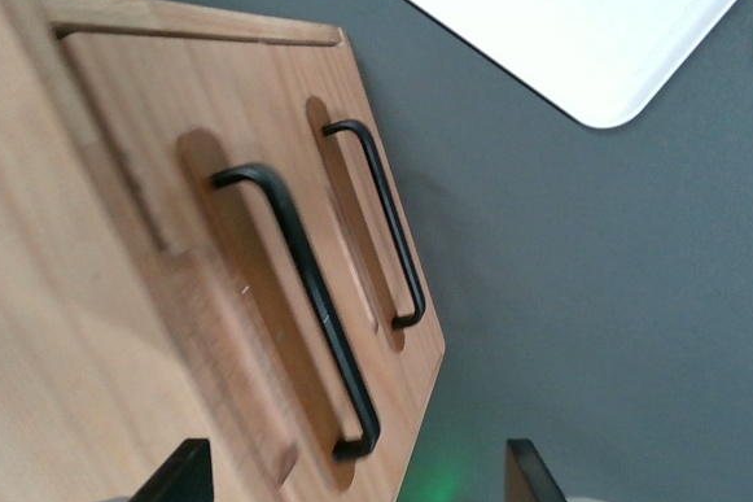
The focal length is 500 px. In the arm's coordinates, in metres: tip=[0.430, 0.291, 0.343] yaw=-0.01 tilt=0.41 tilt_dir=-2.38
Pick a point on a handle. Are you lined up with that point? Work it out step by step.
Handle: at (262, 175)
Where the gripper would land: (486, 184)
Gap right in the image ≈ -0.072 m
Gap up in the image ≈ 0.064 m
Image right, in the arm's axes = (cos(yaw), sin(yaw)) = (cos(-0.01), sin(-0.01)) = (1.000, -0.010)
Image up, in the arm's axes = (-sin(yaw), cos(yaw)) = (0.010, 1.000)
Move = gap right · image right + gap up · image up = -0.072 · (1.000, -0.010) + 0.064 · (0.010, 1.000) = (-0.071, 0.065) m
New position = tip + move = (0.430, 0.291) + (-0.071, 0.065) = (0.359, 0.356) m
Distance to move = √((-0.071)² + 0.065²) = 0.096 m
Lined up (within 0.02 m)? 0.096 ≥ 0.02, so no
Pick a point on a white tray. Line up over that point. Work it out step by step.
White tray: at (595, 35)
Where the gripper would land: (486, 184)
Gap right in the image ≈ 0.080 m
Gap up in the image ≈ 0.126 m
Image right, in the arm's axes = (cos(yaw), sin(yaw)) = (cos(-0.01), sin(-0.01)) = (1.000, -0.010)
Image up, in the arm's axes = (-sin(yaw), cos(yaw)) = (0.010, 1.000)
Move = gap right · image right + gap up · image up = 0.080 · (1.000, -0.010) + 0.126 · (0.010, 1.000) = (0.081, 0.125) m
New position = tip + move = (0.430, 0.291) + (0.081, 0.125) = (0.511, 0.416) m
Distance to move = √(0.081² + 0.125²) = 0.149 m
Lined up before moving (within 0.02 m)? 0.149 ≥ 0.02, so no
